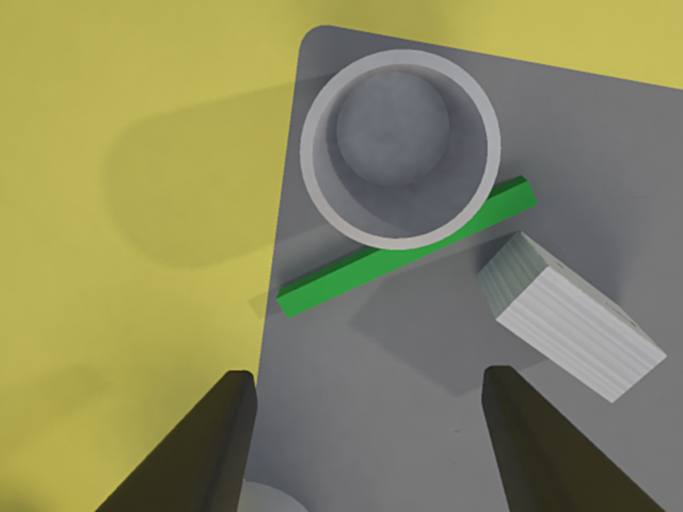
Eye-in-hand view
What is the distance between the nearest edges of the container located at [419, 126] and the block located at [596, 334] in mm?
~40 mm.
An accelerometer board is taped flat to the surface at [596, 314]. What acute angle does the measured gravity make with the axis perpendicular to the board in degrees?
~0 deg.
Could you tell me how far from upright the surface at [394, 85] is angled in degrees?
~90 deg.
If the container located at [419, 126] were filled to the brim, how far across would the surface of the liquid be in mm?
~54 mm.
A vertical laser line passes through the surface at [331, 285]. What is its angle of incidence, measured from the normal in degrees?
~0 deg.
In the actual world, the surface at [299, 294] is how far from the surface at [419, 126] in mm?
~89 mm.
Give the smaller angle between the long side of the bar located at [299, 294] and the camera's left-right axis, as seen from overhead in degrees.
~28 deg.
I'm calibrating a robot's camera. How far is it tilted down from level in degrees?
~68 deg.
